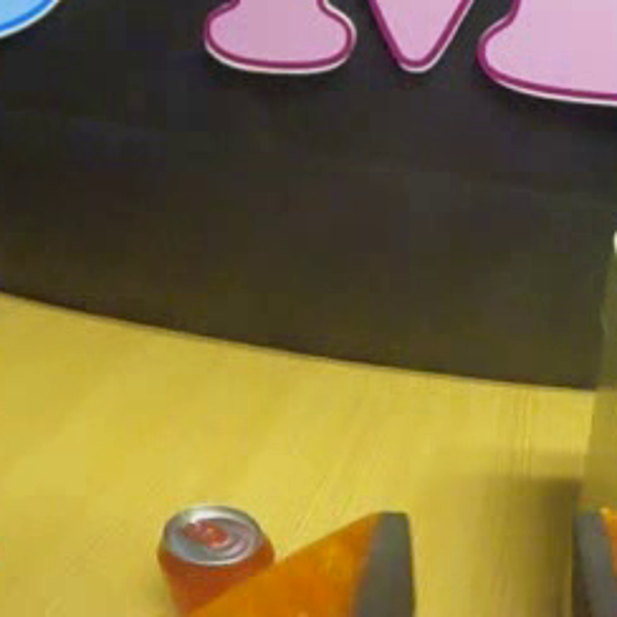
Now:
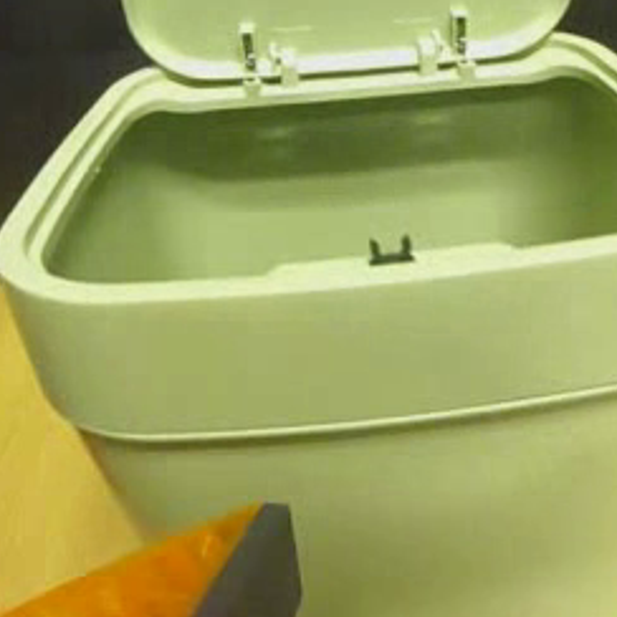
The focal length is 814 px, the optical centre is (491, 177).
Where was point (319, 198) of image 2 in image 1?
out of view
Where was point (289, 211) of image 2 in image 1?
out of view
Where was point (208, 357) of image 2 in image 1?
out of view
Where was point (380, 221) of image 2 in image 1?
out of view
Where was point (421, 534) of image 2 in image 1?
out of view
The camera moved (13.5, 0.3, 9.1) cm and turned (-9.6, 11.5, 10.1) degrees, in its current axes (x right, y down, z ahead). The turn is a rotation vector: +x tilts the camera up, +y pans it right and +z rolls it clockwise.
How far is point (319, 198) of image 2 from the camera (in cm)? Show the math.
Match in image 1: out of view, so can't triangulate
Depth ≈ 37.3 cm
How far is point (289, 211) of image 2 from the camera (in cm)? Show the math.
Match in image 1: out of view, so can't triangulate
Depth ≈ 37.4 cm
